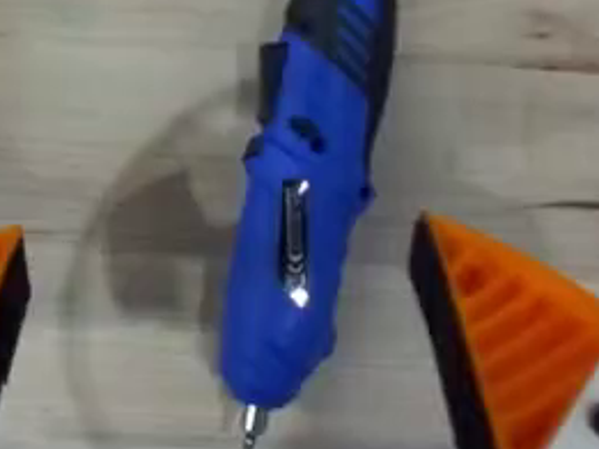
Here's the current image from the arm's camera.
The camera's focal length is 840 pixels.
spatial distance the spot at pixel [193, 349] to the blue screwdriver at [304, 159] (centimeters) = 11
spatial distance the spot at pixel [251, 246] to the spot at pixel [418, 429] (centimeters) = 13
spatial distance the spot at pixel [86, 374] to the spot at pixel [324, 353] (centimeters) = 11
spatial distance the spot at pixel [593, 232] to the spot at pixel [315, 386] (centimeters) = 14
viewer distance to the blue screwdriver at [304, 159] (centimeters) = 34
depth to the spot at pixel [251, 246] (centimeters) = 34
